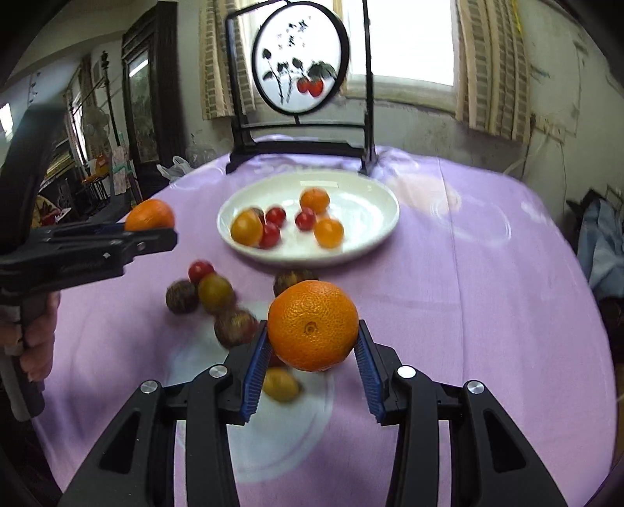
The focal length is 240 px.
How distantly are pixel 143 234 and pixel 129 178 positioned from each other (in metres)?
1.945

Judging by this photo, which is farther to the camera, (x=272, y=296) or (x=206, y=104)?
(x=206, y=104)

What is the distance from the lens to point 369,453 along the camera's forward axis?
12.9 cm

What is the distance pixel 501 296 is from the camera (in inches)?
8.44

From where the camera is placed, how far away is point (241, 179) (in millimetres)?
489

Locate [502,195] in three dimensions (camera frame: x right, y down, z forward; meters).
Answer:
(0.401, -0.148, 0.377)

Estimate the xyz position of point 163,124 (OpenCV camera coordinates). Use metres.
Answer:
(-0.973, -0.919, 1.142)

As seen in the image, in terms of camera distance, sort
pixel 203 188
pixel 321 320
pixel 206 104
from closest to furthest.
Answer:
pixel 321 320 → pixel 203 188 → pixel 206 104

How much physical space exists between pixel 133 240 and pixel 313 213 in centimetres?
23.1

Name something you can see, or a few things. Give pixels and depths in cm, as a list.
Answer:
- red tomato [200, 271]: 25.5 cm
- purple cloth [487, 312]: 20.4 cm
- green-brown tomato [215, 291]: 22.2 cm
- yellow fruit [280, 385]: 15.5 cm
- white oval plate [374, 218]: 33.3 cm

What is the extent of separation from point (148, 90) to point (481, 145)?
193.8 cm

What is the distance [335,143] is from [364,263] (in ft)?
1.153

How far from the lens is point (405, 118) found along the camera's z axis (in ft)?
2.889

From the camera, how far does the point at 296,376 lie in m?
0.182

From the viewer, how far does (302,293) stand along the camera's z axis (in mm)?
106

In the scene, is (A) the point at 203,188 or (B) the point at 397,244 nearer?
(B) the point at 397,244

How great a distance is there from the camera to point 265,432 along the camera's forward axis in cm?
14.6

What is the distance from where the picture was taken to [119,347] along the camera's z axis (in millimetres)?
197
